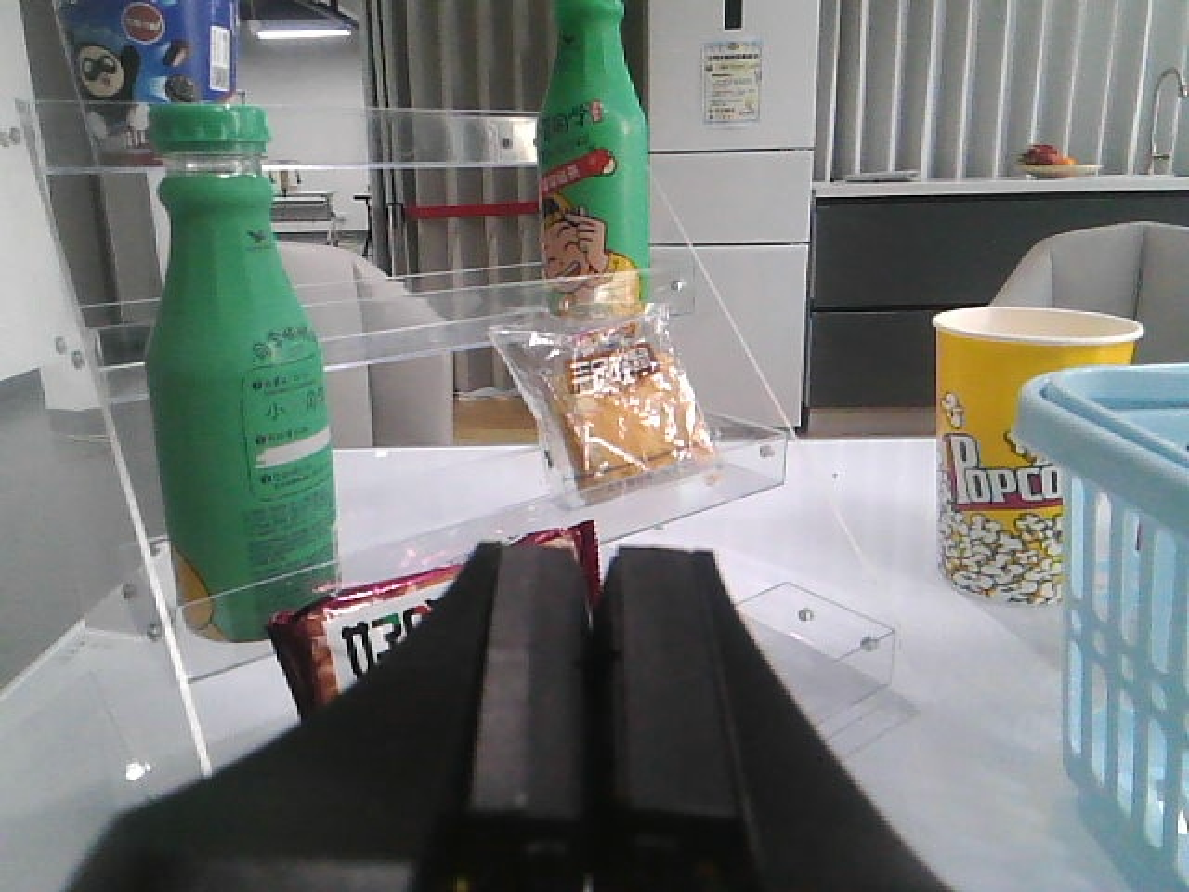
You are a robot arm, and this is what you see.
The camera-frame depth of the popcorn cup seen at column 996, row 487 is 576 millimetres.
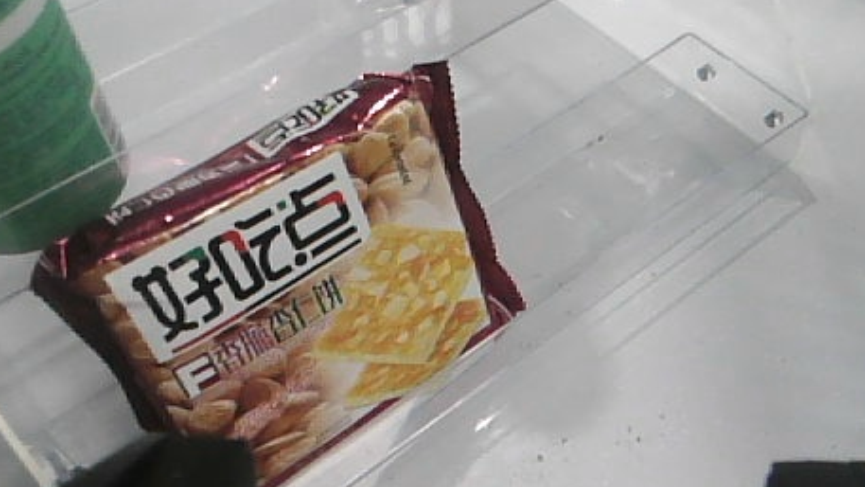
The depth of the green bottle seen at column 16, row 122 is 268 millimetres.
